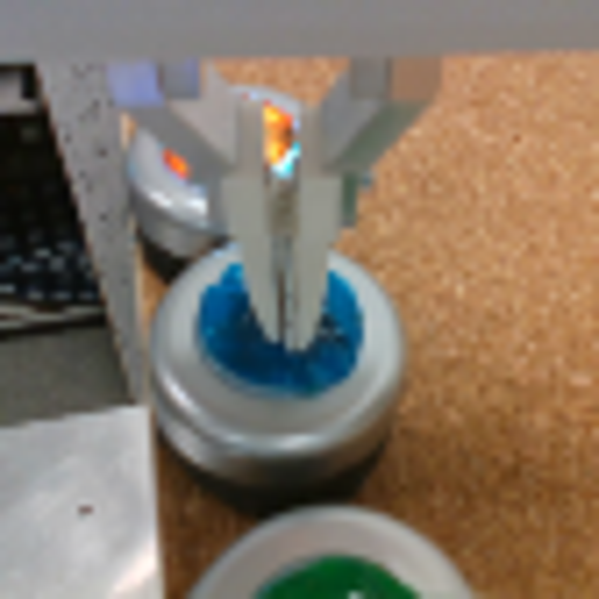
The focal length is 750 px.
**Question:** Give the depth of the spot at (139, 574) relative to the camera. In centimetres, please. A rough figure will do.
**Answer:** About 60 centimetres

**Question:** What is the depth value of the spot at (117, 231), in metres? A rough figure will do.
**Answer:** About 1.16 metres

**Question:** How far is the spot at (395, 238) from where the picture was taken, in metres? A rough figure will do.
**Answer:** About 0.27 metres

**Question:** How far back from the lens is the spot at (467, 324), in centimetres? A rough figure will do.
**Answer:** About 24 centimetres

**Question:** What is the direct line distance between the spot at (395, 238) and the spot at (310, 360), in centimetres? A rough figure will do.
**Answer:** About 10 centimetres

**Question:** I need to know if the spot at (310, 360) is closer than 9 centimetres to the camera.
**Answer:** No

